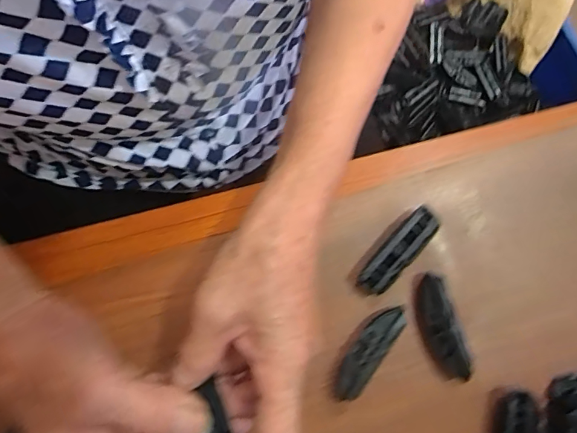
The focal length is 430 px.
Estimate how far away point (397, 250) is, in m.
0.300
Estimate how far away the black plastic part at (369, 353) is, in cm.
29.5
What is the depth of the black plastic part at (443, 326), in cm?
30.0
